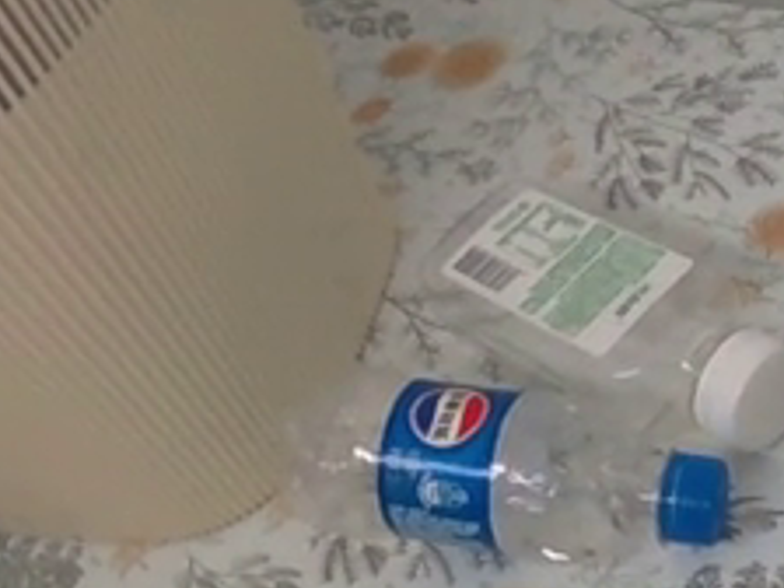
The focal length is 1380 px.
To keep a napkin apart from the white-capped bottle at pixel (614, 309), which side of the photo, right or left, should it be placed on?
left

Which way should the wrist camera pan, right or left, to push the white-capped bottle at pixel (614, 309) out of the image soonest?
left

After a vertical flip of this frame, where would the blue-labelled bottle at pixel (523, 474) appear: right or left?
right

